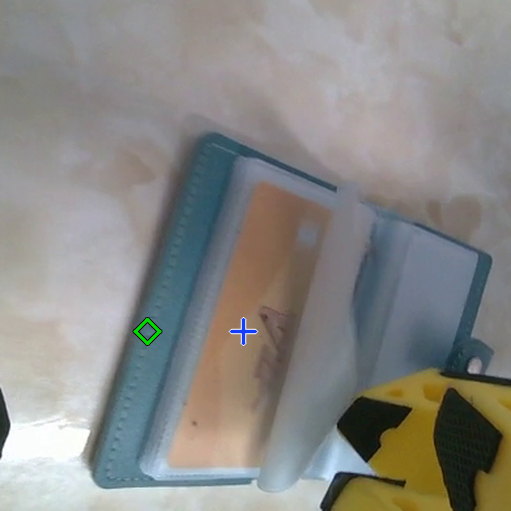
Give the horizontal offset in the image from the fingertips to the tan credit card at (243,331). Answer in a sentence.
The lateral move that lines the hand up with the tan credit card at (243,331) is 7 mm to the right.

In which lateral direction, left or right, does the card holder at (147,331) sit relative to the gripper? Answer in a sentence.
Compared with the jaws, the card holder at (147,331) is off to the left.

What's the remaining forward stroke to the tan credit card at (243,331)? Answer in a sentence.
The axial distance from the jaws to the tan credit card at (243,331) is 53 mm.

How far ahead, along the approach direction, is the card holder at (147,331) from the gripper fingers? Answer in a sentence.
The axial distance from the jaws to the card holder at (147,331) is 46 mm.

